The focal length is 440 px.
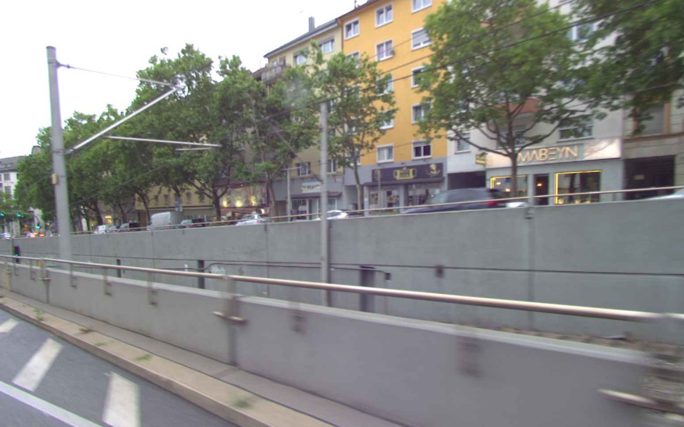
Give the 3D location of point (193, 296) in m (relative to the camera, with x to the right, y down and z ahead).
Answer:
(-7.10, 3.88, 20.79)

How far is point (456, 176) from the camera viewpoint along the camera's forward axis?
34.4m

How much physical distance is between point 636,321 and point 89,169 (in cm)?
6442

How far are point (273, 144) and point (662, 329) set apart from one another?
3598 cm

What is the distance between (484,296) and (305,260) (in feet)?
21.7

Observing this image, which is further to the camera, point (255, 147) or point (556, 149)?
point (255, 147)

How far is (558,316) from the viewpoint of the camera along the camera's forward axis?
33.3 ft

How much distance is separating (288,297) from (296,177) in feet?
101

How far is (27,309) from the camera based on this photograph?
838 centimetres

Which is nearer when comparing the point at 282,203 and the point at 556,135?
the point at 556,135

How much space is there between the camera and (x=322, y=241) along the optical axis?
581 inches

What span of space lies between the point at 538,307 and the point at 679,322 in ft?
8.54

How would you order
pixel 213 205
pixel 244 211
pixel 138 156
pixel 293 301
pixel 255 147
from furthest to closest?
pixel 244 211 > pixel 213 205 > pixel 138 156 > pixel 255 147 > pixel 293 301

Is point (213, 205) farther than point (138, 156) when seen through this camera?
Yes

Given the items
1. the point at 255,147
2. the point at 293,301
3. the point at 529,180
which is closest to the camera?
the point at 293,301

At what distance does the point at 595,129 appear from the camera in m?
26.3

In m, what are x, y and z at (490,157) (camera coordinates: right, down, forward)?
(10.05, -3.70, 30.60)

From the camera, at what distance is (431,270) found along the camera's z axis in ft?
40.2

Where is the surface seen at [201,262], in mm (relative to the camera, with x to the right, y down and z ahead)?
(-6627, 2244, 20518)

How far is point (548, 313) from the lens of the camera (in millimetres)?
10280

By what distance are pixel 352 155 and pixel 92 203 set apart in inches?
2400

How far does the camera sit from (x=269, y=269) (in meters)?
17.1

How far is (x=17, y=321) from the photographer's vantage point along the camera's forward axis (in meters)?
7.79
